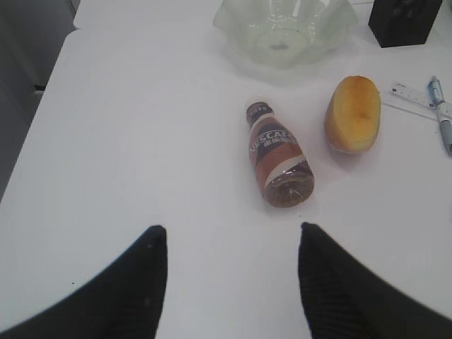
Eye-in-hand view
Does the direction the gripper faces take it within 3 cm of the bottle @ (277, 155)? No
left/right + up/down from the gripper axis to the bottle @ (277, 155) The gripper should go 50 mm right and 56 mm down.
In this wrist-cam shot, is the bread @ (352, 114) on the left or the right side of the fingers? Confirmed: right.
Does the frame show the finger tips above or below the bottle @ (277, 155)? In the frame, the finger tips are below the bottle @ (277, 155).
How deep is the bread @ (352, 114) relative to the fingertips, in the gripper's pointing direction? Approximately 286 mm.
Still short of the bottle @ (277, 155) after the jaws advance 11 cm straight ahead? Yes
